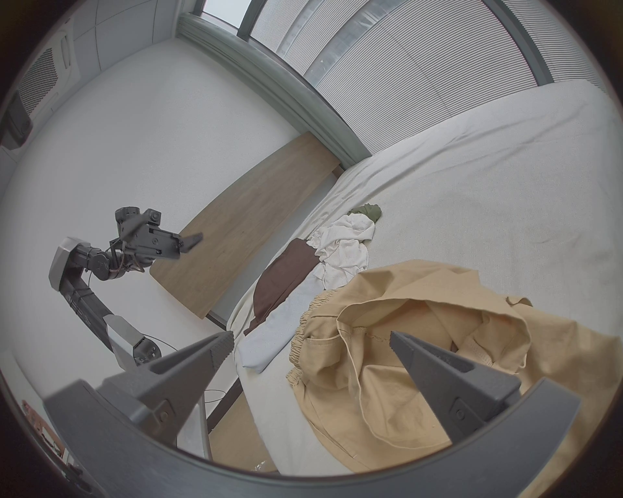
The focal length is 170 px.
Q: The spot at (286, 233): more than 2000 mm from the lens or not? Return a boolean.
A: False
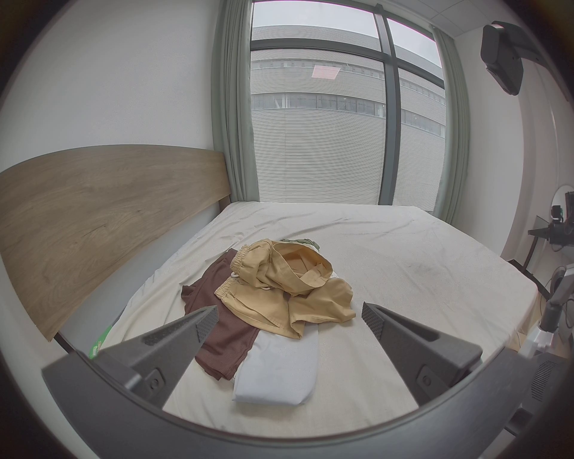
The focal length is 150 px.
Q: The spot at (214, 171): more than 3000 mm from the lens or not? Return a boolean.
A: False
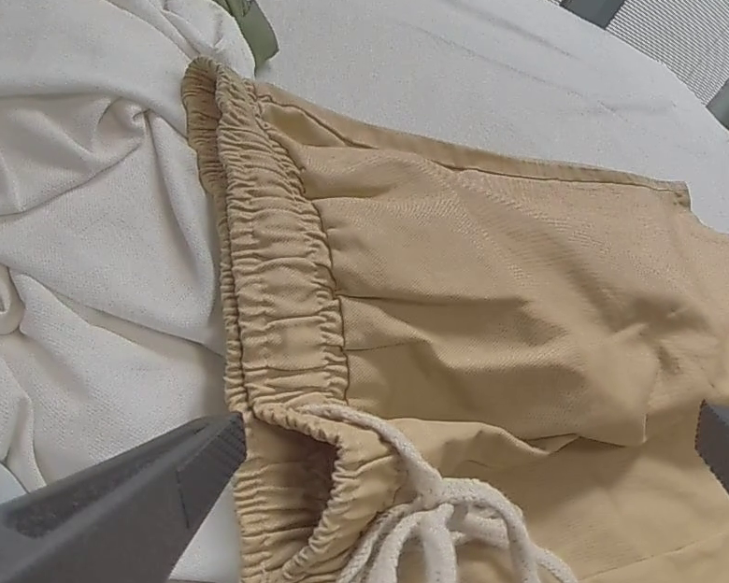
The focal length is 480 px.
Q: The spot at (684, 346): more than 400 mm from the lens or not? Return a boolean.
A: False
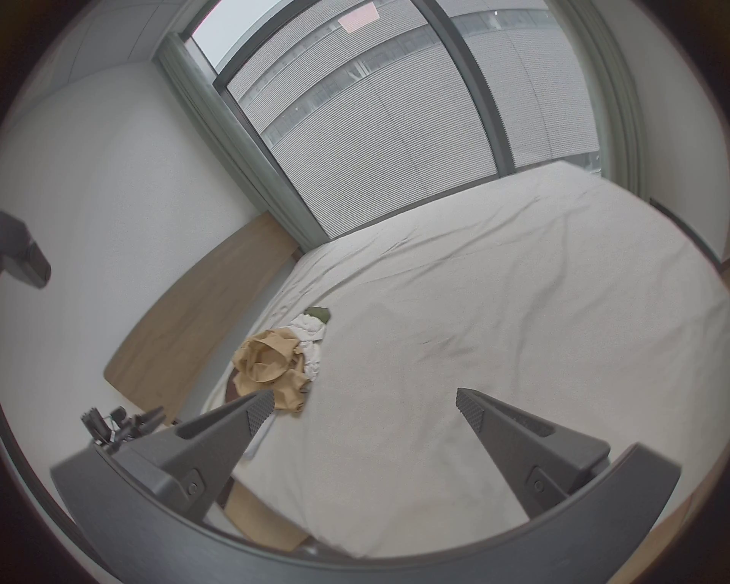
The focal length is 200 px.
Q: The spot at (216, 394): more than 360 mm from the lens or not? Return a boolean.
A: True
